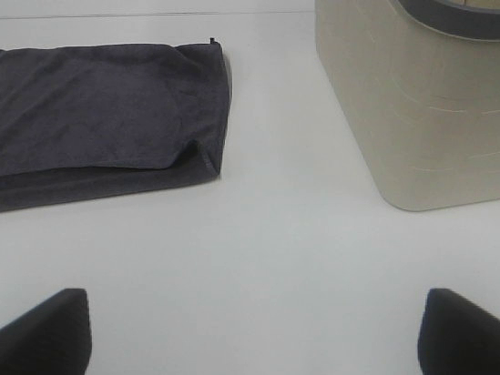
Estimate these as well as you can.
Are my fingertips within 20 inches of the beige bin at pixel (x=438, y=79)? yes
